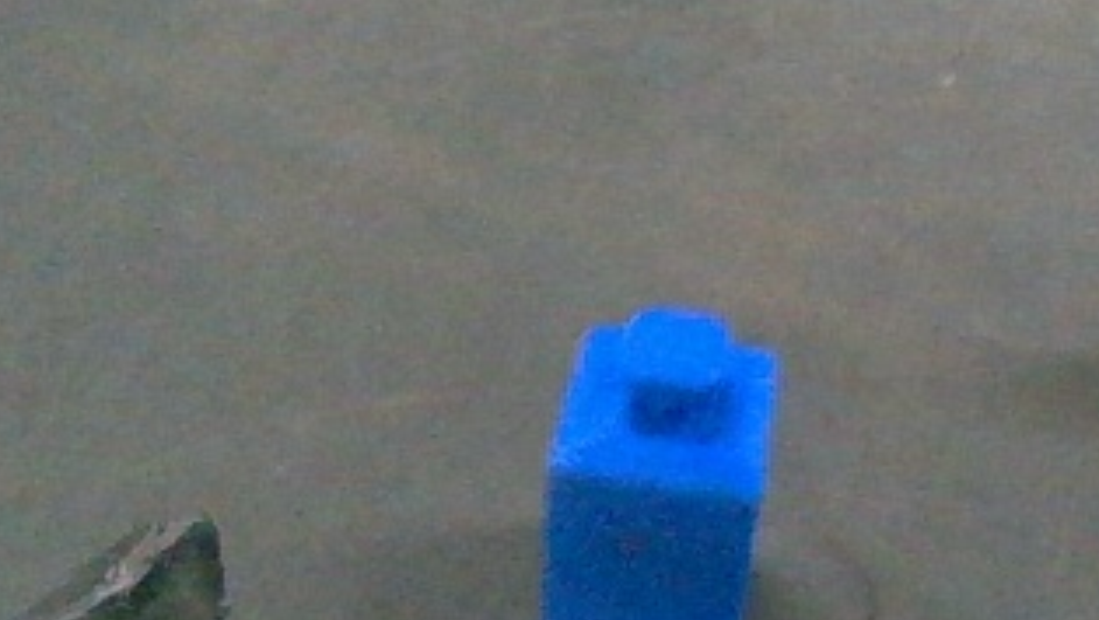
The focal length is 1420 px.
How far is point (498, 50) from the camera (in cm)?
57.8
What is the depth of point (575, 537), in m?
0.314
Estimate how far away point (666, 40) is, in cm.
59.9
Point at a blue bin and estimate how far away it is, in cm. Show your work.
Location: (663, 436)
Edge pixels: (549, 477), (757, 509)
Span in pixels = √((757 - 549)² + (509 - 477)²) = 210 px
Actual span ≈ 4.5 cm
Depth = focal length × actual span / span in pixels = 1420 × 4.5 / 210 = 30.4 cm
